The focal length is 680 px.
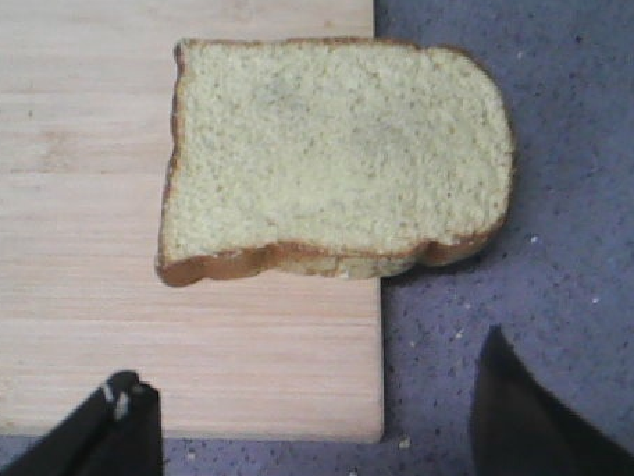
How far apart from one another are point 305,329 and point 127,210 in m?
0.092

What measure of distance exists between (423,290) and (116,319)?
0.124 metres

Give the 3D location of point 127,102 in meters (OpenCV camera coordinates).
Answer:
(-0.087, -0.062, 0.312)

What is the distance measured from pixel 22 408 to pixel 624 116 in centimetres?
28.5

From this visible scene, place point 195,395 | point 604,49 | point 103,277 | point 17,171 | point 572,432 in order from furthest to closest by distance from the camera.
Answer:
point 604,49 > point 17,171 > point 103,277 > point 195,395 > point 572,432

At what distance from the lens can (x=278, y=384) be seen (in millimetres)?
251

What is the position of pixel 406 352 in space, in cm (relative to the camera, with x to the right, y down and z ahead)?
(3.5, 4.5, 27.2)

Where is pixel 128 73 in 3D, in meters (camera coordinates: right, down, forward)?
(-0.089, -0.078, 0.320)

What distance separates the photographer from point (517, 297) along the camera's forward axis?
28.1 centimetres

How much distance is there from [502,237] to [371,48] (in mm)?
99

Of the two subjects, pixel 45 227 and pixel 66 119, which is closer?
pixel 45 227

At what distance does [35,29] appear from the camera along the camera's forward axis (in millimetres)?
334

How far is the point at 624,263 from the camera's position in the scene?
28.7 centimetres

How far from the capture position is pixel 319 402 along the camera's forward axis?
0.809 feet

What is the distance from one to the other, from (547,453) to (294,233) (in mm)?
178

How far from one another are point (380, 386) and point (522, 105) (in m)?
0.157

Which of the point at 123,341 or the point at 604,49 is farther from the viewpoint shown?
the point at 604,49

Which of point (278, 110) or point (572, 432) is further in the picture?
point (278, 110)

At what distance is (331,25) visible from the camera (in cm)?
33.0

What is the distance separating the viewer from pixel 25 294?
269mm

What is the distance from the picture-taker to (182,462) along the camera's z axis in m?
0.254

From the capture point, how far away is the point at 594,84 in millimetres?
331

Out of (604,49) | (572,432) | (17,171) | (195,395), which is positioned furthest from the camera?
(604,49)
